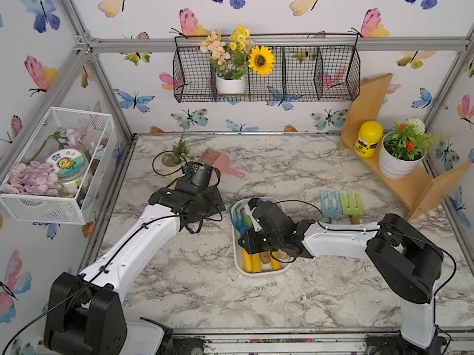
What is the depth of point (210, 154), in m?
1.164
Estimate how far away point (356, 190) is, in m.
1.066
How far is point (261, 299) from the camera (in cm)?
84.0
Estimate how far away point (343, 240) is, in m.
0.597
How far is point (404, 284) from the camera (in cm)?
49.6
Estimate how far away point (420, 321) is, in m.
0.579
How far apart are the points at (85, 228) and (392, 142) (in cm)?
99.8
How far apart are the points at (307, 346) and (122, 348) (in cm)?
48.3
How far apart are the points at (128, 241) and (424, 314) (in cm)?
53.9
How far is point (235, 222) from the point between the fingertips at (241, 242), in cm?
6.2
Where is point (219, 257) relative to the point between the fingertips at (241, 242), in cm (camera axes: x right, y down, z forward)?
-6.4, 5.0, 1.4
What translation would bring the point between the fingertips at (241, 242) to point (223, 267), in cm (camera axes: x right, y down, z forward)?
-5.1, 7.1, -0.6
